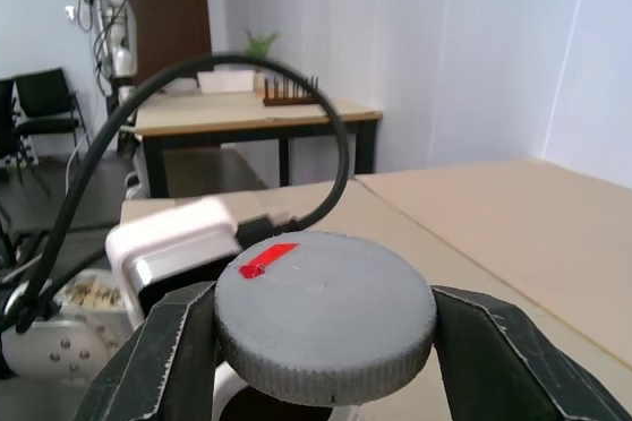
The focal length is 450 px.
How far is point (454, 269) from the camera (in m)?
0.478
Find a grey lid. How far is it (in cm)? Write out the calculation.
Position in the image: (329, 325)
Edges: (216, 306), (431, 333)
Size in pixels = √((431 − 216)² + (333 − 306)²) = 217 px
Real size ≈ 4.4 cm
Distance from the camera = focal length × real size ÷ size in pixels = 450 × 4.4 ÷ 217 = 9.1 cm
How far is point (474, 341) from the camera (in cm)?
8.0
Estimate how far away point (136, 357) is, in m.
0.068
